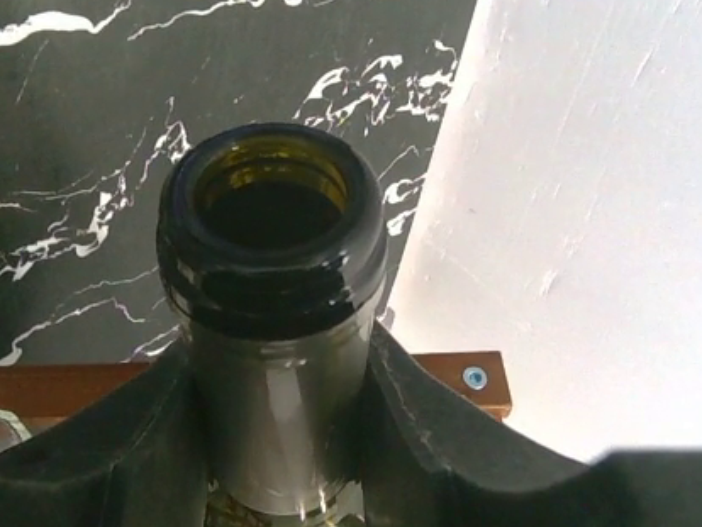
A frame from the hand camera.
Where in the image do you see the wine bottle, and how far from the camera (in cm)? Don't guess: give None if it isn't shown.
x=272, y=232, 9.9 cm

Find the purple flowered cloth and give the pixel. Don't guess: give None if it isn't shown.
None

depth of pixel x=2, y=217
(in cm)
It's roughly 23.2 cm from the lens.

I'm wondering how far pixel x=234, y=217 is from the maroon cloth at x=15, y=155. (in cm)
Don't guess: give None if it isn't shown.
None

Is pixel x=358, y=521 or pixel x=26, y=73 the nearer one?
pixel x=358, y=521

